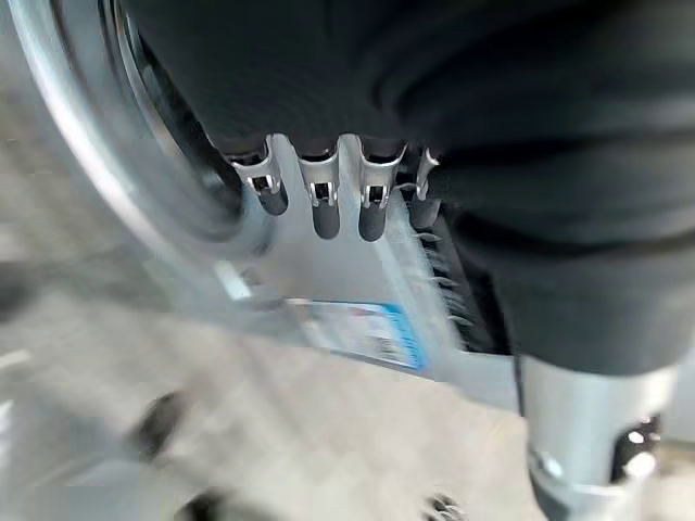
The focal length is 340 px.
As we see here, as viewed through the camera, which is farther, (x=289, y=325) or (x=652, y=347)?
(x=289, y=325)

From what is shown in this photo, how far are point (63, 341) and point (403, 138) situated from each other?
2.330 ft

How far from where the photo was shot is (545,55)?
4.3cm

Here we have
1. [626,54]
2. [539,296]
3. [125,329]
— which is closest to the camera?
[626,54]

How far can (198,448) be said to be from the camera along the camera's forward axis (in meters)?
0.71

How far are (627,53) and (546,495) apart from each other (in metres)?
0.10

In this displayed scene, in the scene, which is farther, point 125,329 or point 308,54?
point 125,329

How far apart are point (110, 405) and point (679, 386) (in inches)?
29.60

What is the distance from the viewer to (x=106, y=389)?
600 mm

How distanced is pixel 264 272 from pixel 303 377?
2.087ft

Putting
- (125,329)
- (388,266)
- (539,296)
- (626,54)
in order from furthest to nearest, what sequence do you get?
1. (125,329)
2. (388,266)
3. (539,296)
4. (626,54)

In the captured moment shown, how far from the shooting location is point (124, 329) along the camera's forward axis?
0.62 meters

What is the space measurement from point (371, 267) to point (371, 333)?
0.07m

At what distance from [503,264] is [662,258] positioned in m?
0.02

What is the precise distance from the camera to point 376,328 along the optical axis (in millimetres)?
266

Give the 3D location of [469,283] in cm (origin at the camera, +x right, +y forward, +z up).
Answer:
(6.3, 18.6, -0.2)

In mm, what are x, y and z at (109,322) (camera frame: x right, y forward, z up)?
(-438, 609, -77)

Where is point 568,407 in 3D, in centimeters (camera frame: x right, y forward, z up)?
(4.4, 7.1, -2.6)

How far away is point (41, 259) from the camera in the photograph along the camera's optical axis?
550 millimetres

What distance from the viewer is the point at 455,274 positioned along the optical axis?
0.619 feet

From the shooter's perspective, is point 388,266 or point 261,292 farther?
point 261,292

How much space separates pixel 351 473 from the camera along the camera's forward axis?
1.01 meters

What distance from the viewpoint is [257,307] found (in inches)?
14.87
